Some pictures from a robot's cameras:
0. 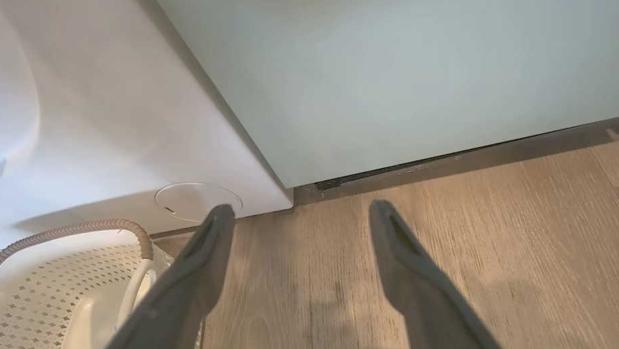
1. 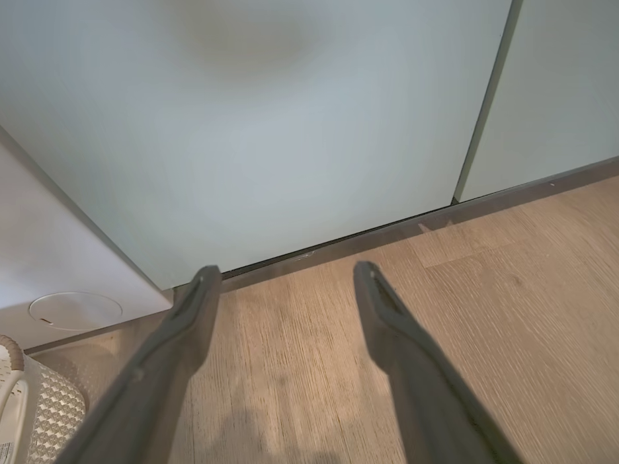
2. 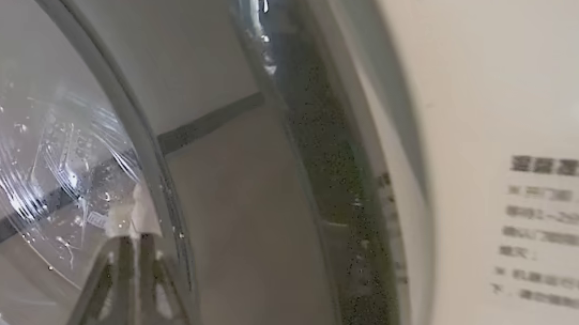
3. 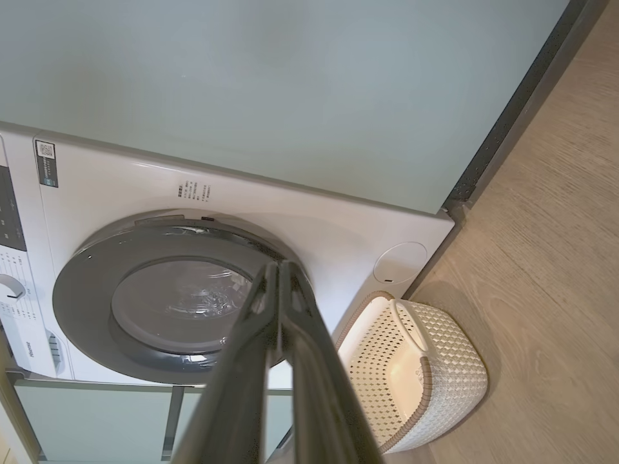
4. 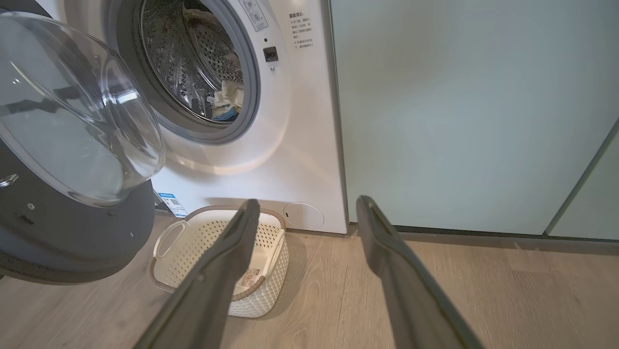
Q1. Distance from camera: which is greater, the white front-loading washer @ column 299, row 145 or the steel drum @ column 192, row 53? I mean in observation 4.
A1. The steel drum.

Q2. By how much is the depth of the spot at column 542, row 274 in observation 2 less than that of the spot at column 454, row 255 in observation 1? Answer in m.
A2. 0.330 meters.

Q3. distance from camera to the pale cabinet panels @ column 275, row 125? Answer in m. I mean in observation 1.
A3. 0.285 meters.

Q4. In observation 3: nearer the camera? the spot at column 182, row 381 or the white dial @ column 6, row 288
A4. The white dial @ column 6, row 288.

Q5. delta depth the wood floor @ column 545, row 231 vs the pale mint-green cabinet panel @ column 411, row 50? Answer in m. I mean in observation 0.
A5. 0.123 meters.

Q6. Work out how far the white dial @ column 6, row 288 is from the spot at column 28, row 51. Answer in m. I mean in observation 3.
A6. 0.390 meters.

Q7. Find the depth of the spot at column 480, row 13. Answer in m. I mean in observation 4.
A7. 0.288 meters.

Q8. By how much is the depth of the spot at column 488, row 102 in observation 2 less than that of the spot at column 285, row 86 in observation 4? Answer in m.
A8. 0.269 meters.

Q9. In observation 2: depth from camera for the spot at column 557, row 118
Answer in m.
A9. 0.153 meters.

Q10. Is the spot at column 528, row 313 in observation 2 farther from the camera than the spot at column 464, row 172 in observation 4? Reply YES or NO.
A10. NO.

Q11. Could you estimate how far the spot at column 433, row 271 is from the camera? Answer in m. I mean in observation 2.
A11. 0.189 meters.

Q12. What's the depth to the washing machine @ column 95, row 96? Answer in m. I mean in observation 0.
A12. 0.270 meters.

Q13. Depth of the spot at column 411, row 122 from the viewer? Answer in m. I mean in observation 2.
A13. 0.170 meters.

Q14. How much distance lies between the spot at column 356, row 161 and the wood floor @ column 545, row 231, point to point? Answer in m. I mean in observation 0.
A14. 0.227 meters.

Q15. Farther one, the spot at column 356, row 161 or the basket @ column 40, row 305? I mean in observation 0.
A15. The basket @ column 40, row 305.

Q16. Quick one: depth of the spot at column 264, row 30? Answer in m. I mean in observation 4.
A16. 0.377 meters.

